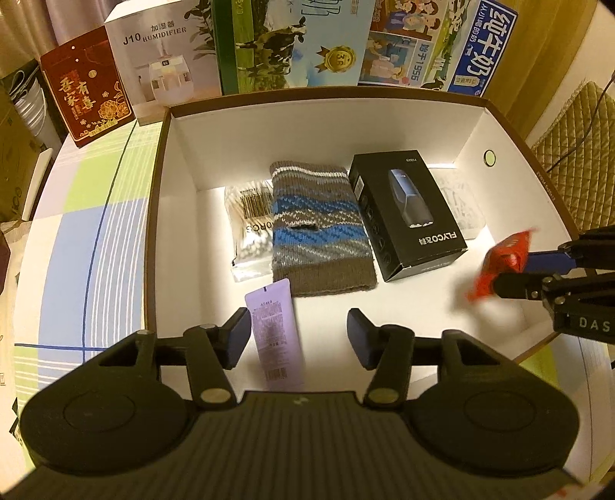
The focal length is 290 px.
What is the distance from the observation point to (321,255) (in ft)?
0.801

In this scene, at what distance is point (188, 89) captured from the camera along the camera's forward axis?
1.081 ft

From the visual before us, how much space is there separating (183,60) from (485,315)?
1.523ft

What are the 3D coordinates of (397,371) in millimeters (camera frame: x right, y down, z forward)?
(27, 35, 70)

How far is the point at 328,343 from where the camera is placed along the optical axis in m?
0.236

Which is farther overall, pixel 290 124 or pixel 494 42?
pixel 494 42

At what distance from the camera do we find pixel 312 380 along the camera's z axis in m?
0.220

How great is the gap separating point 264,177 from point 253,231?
0.075 m

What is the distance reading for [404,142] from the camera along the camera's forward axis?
0.294 meters

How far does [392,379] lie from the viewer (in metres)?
0.066

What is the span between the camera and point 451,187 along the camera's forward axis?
11.82 inches

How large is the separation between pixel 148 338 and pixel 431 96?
11.93 inches

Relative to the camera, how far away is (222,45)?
0.934ft

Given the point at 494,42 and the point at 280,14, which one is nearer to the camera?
the point at 280,14

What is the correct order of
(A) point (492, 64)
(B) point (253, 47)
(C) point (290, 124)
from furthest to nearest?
1. (A) point (492, 64)
2. (B) point (253, 47)
3. (C) point (290, 124)

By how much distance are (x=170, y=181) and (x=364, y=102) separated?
18.3cm

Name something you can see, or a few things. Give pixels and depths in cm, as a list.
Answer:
- lilac tube [273, 335]: 21.5 cm
- desk [77, 239]: 26.5 cm
- red gift box [86, 99]: 28.1 cm
- knitted sleeve [319, 227]: 25.9 cm

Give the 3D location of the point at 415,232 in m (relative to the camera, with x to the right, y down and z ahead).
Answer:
(0.103, -0.009, 0.241)
